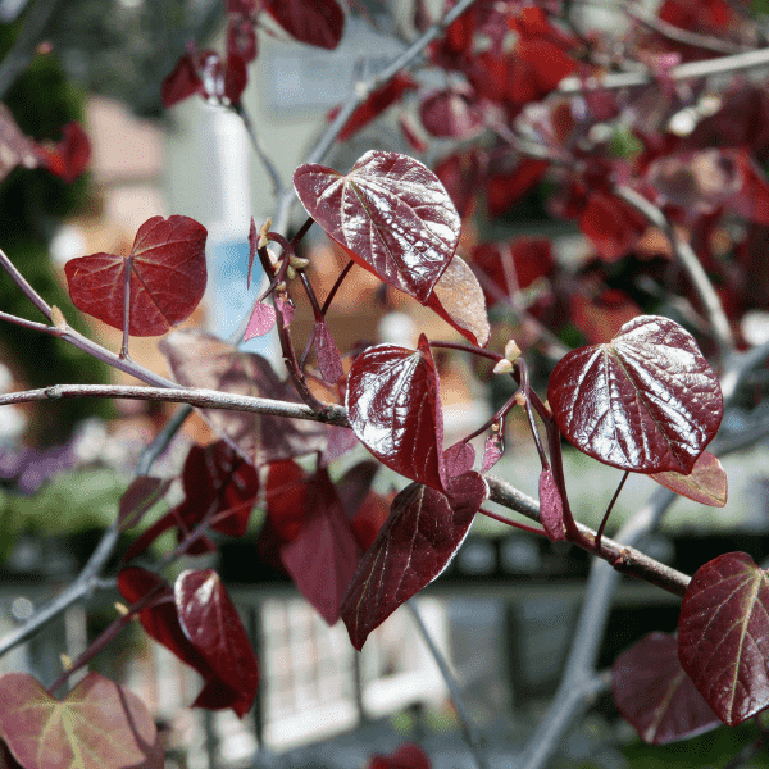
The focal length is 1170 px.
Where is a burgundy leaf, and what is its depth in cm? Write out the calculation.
Pixel: (410, 550)
Edge pixels: (347, 631), (474, 472)
Span in pixels = √((474 − 347)² + (631 − 472)²) = 203 px
Real span ≈ 5.7 cm
Depth = focal length × real span ÷ span in pixels = 1170 × 5.7 ÷ 203 = 32.9 cm
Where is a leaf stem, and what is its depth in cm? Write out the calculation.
Pixel: (609, 510)
Edge pixels: (596, 550), (626, 471)
Span in pixels = √((626 − 596)² + (550 − 471)²) = 85 px
Real span ≈ 2.5 cm
Depth = focal length × real span ÷ span in pixels = 1170 × 2.5 ÷ 85 = 34.4 cm
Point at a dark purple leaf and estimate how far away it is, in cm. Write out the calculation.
Pixel: (638, 397)
Edge pixels: (547, 391), (722, 404)
Span in pixels = √((722 − 547)² + (404 − 391)²) = 175 px
Real span ≈ 4.7 cm
Depth = focal length × real span ÷ span in pixels = 1170 × 4.7 ÷ 175 = 31.4 cm
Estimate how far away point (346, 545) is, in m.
0.451
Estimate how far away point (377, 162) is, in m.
0.334
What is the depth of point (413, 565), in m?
0.325
